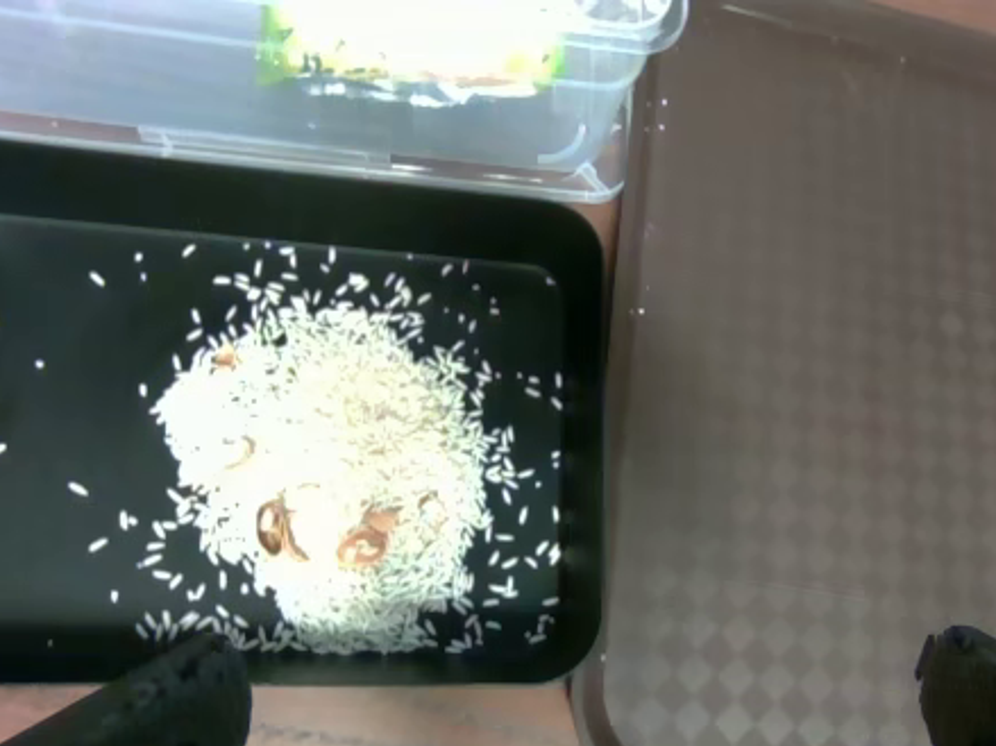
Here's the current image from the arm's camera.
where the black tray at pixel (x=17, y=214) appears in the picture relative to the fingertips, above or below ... Above.
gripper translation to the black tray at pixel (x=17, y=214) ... 22.7 cm to the left / 1.4 cm up / 22.7 cm forward.
